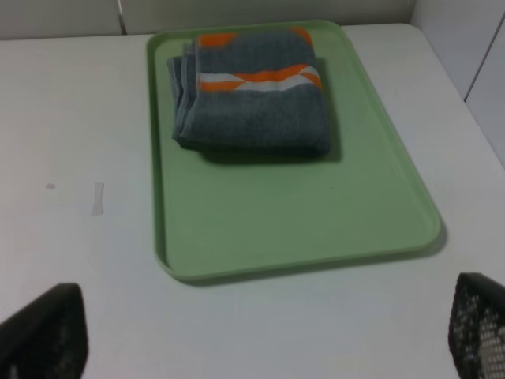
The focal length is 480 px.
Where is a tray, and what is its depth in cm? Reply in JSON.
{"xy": [235, 213], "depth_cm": 44.8}
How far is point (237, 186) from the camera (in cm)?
46.7
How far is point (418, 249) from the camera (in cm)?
42.5
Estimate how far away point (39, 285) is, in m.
0.40
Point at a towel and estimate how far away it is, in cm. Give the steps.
Location: (251, 86)
Endpoints: (182, 94), (320, 91)
Size in pixels = sqrt((320 - 182)**2 + (94 - 91)**2) = 138 px
Physical size ~ 14.3 cm
Depth = focal length * physical size / size in pixels = 480 * 14.3 / 138 = 49.7 cm
